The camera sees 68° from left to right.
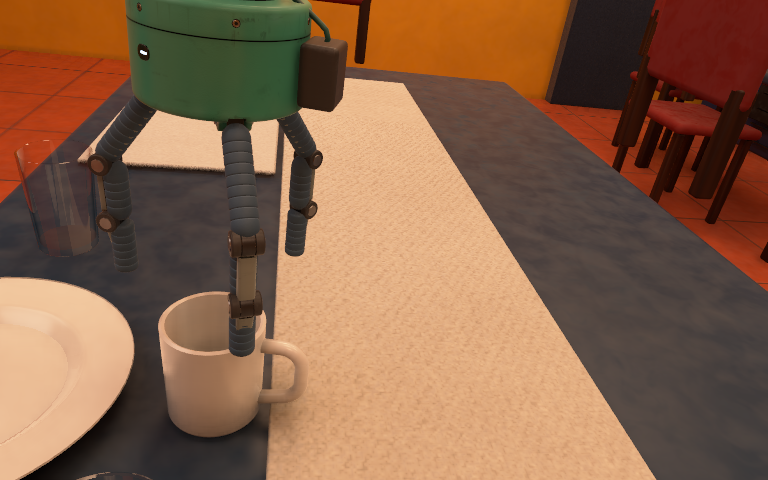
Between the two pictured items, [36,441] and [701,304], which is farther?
[701,304]

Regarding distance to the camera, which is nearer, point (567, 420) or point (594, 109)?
point (567, 420)

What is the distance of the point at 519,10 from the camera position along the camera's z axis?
4.419 meters

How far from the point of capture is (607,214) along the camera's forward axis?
900 mm

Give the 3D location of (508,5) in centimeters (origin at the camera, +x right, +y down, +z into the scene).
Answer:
(96.7, -182.2, 438.9)

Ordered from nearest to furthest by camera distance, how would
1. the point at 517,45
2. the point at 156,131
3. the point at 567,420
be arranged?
the point at 567,420 → the point at 156,131 → the point at 517,45

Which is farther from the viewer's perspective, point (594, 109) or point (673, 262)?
point (594, 109)

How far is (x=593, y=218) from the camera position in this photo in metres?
0.879

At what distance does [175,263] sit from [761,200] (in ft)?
11.827

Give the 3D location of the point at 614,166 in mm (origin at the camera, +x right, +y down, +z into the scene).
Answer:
(1256, -400, 3077)

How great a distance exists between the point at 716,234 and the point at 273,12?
3.003m

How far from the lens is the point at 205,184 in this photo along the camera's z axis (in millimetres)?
811

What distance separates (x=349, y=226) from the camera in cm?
74.3

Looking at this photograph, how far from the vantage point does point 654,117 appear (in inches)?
107.20

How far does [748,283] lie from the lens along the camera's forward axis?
75.6cm

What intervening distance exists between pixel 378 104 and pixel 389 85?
7.49 inches

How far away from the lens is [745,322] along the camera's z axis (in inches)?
26.33

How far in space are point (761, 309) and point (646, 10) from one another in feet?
14.623

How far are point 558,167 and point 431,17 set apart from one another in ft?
11.968

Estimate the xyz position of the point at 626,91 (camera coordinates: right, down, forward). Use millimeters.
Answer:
(2031, -1244, 4731)

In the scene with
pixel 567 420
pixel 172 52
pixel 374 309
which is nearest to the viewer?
pixel 172 52

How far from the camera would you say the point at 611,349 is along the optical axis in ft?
1.933

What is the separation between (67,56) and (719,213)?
4357mm
